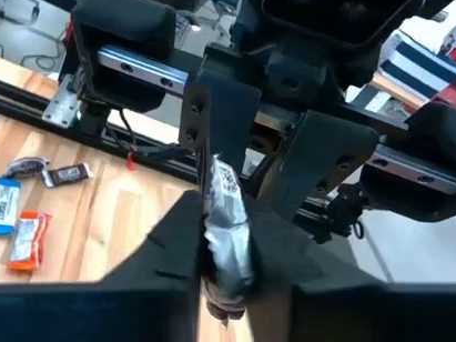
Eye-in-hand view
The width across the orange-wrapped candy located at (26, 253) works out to 4 centimetres.
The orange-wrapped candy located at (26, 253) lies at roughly 44 centimetres from the camera.
